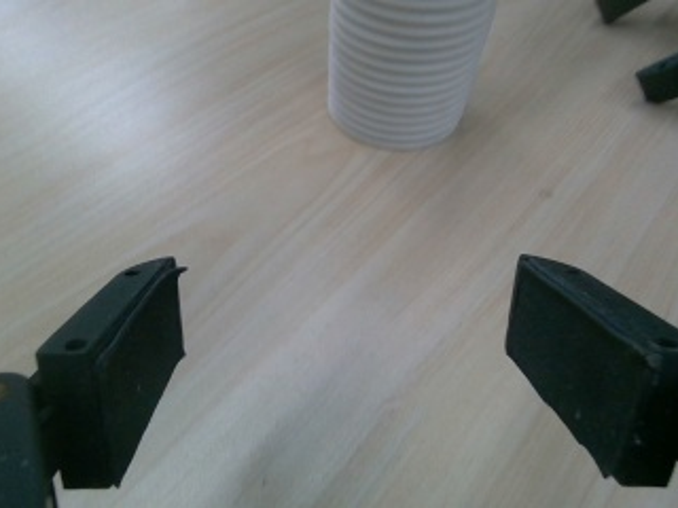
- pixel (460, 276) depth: 194 millimetres
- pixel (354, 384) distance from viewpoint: 164 millimetres
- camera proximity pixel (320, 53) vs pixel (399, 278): Pixel (399, 278)
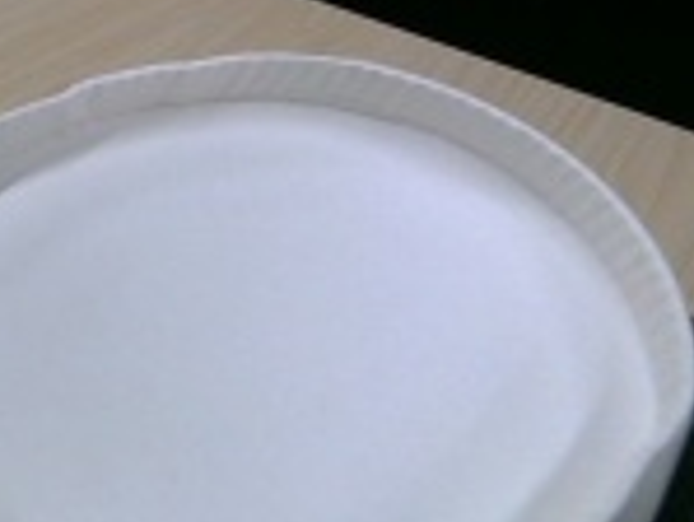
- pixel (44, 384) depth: 71 millimetres
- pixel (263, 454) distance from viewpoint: 70 millimetres
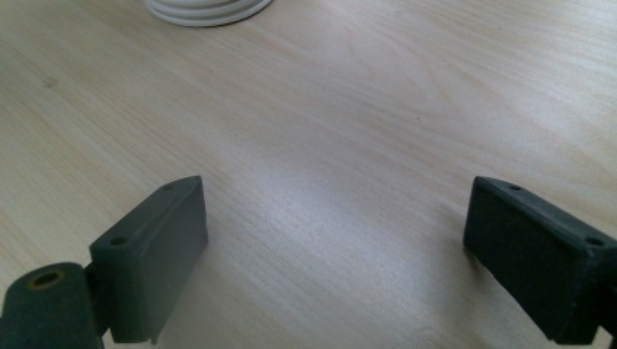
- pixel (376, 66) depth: 137 millimetres
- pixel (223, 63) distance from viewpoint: 138 millimetres
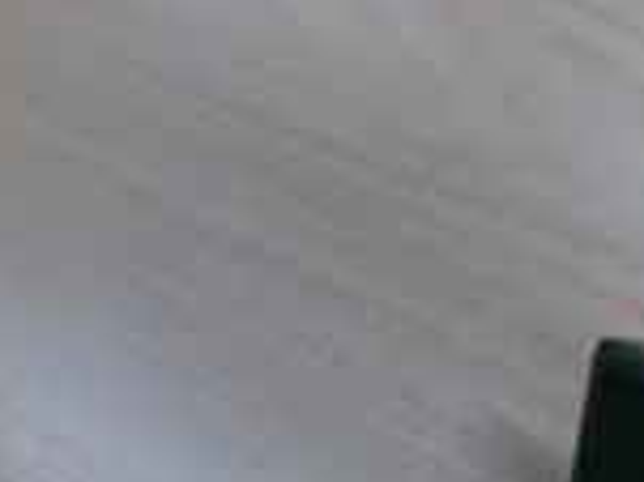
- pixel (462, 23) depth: 148 millimetres
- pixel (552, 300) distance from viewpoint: 123 millimetres
